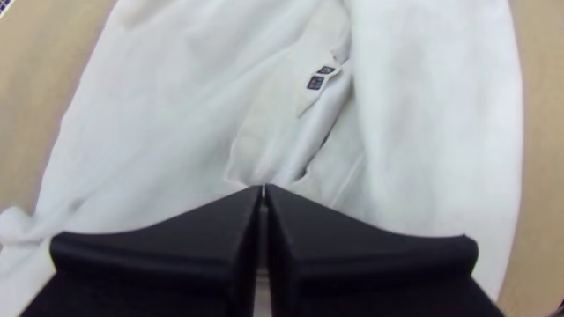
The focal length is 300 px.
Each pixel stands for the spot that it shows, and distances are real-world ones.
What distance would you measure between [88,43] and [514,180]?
0.35 meters

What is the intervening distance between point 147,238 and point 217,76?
16.2 cm

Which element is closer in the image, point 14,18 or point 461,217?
point 461,217

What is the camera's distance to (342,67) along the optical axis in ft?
0.49

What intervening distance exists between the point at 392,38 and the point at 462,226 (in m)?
0.11

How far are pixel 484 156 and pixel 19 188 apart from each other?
35.8 cm

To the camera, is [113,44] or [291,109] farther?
[113,44]

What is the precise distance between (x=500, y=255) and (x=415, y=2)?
16.6 cm

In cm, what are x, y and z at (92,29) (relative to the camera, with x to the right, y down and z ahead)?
(-17.8, -11.5, 22.3)

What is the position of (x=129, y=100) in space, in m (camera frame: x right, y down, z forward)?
(-0.112, -0.040, 0.198)

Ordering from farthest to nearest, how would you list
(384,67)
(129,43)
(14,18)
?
(14,18), (129,43), (384,67)

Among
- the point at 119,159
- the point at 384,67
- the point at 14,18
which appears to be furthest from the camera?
the point at 14,18

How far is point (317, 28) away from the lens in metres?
0.17

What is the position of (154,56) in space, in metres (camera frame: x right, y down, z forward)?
(-0.097, -0.075, 0.205)

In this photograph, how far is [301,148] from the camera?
14.4cm

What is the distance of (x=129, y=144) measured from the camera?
7.48 inches

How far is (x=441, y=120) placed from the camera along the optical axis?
0.497 ft

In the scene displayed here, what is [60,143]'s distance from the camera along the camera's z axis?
198 millimetres

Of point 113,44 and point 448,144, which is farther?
point 113,44

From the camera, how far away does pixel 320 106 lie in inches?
5.68

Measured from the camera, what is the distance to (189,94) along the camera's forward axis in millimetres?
193

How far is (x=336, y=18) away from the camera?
0.17 metres

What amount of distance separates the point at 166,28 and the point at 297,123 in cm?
14.3
